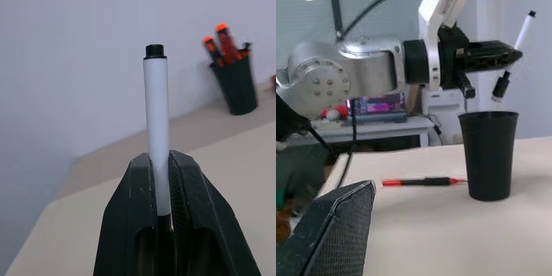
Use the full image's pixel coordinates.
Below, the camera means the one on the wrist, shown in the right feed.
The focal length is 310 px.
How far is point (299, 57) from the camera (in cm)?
28.6
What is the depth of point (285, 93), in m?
0.293
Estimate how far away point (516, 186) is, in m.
0.471
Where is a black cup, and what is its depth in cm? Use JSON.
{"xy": [489, 154], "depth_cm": 39.6}
